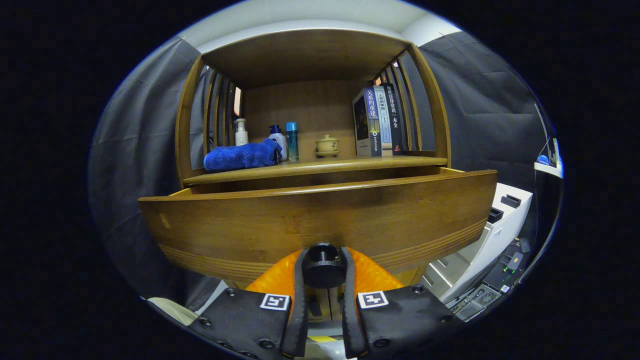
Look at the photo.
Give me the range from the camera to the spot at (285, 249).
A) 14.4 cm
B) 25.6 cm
A)
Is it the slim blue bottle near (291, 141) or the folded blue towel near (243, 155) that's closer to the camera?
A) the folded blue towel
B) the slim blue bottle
A)
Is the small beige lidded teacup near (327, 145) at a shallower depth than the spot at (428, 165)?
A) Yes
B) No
B)
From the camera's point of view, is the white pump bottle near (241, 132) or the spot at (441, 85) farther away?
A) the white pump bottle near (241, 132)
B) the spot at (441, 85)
B)
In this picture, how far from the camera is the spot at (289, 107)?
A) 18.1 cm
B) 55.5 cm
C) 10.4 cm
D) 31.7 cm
B)
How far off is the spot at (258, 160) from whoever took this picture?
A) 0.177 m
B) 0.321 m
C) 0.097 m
B)
